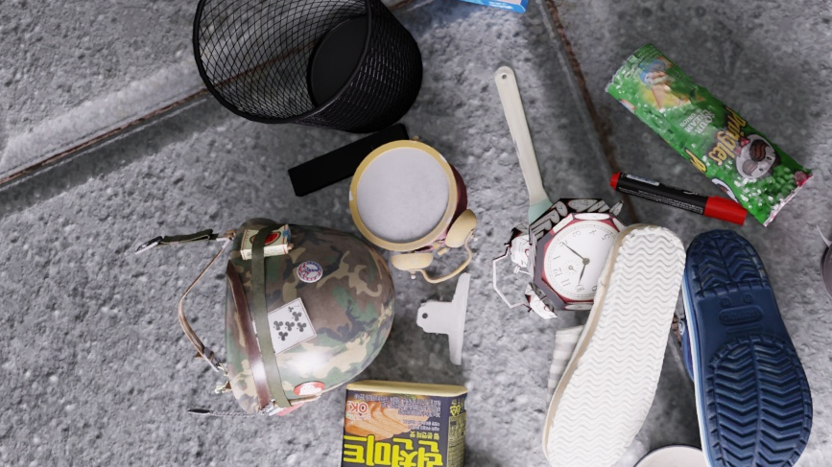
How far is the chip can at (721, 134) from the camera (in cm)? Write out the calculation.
Edges: (622, 63), (791, 200)
True size parallel to the image plane ~ 22.4 cm
Size in the image = sqrt((791 - 622)**2 + (200 - 63)**2) = 218 px
Focal length ~ 880 px
Distance = focal length * true size / size in the image = 880 * 22.4 / 218 = 90.4 cm
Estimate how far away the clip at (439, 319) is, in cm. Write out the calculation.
Edges: (466, 272), (457, 365)
True size parallel to the image plane ~ 10.3 cm
Size in the image = sqrt((466 - 457)**2 + (365 - 272)**2) = 93 px
Distance = focal length * true size / size in the image = 880 * 10.3 / 93 = 97.5 cm
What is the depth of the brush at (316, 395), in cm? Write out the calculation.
Edges: (271, 416), (370, 356)
True size parallel to the image plane ~ 13.1 cm
Size in the image = sqrt((370 - 271)**2 + (416 - 356)**2) = 116 px
Distance = focal length * true size / size in the image = 880 * 13.1 / 116 = 99.4 cm
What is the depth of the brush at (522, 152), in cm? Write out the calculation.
Edges: (505, 65), (541, 215)
True size parallel to the image plane ~ 17.1 cm
Size in the image = sqrt((541 - 505)**2 + (215 - 65)**2) = 154 px
Distance = focal length * true size / size in the image = 880 * 17.1 / 154 = 97.7 cm
